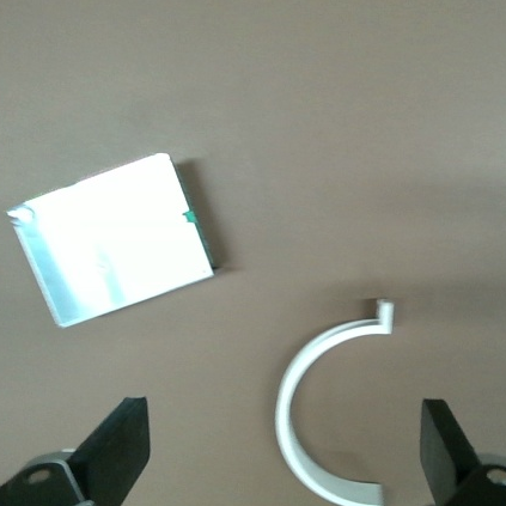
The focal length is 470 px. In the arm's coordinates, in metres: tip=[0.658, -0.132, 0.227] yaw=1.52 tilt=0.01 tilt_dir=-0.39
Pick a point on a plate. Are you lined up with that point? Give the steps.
Plate: at (113, 256)
Going straight down, the gripper lands at: (303, 295)
Offset right in the picture ≈ -0.143 m
Offset up in the picture ≈ 0.041 m
Picture right, in the arm's axes = (cos(yaw), sin(yaw)) = (cos(1.52), sin(1.52)) = (0.051, 0.999)
Picture up, in the arm's axes = (-sin(yaw), cos(yaw)) = (-0.999, 0.051)
Move = offset right * picture right + offset up * picture up = -0.143 * (0.051, 0.999) + 0.041 * (-0.999, 0.051) = (-0.048, -0.141) m
Goal = tip + move = (0.658, -0.132) + (-0.048, -0.141) = (0.610, -0.273) m
Length of the move = sqrt((-0.048)^2 + (-0.141)^2) = 0.149 m
Lined up (within 0.02 m)? 0.149 >= 0.02, so no
